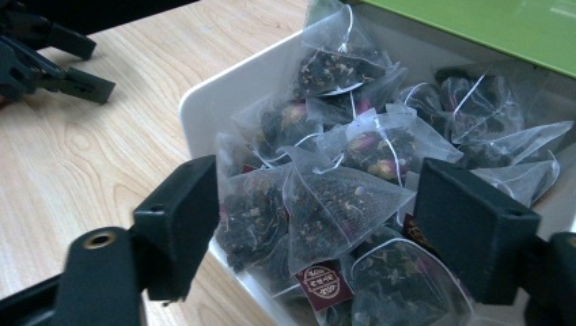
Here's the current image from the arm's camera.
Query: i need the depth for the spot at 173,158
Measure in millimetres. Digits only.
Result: 247
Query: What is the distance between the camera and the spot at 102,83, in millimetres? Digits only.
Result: 271
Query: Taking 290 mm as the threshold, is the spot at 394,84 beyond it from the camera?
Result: no
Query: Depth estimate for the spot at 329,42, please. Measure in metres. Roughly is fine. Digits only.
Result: 0.15
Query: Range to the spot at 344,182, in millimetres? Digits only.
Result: 116
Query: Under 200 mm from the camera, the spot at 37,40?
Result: no
